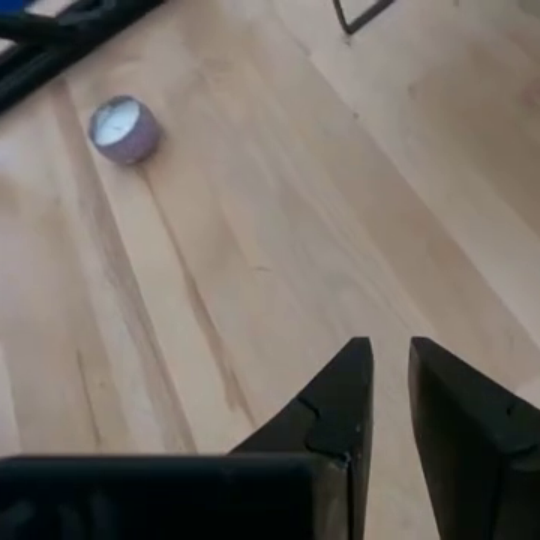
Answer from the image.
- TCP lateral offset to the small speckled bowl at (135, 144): 7.9 inches to the left.
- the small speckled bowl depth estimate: 17.7 inches.
